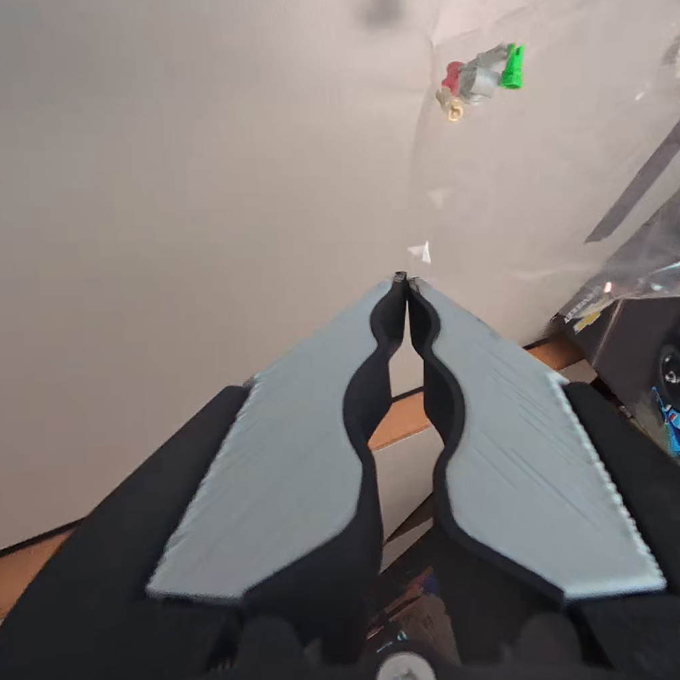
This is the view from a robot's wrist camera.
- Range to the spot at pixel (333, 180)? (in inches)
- Roughly 8.2 in
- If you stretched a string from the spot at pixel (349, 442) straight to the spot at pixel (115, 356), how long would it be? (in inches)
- Roughly 6.8 in
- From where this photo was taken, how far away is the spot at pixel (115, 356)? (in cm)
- Roughly 23.3 cm
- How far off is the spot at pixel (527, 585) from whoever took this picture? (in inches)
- Roughly 2.5 in
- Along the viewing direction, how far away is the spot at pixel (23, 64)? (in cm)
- Roughly 13.5 cm
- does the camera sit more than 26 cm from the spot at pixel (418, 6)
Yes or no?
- No
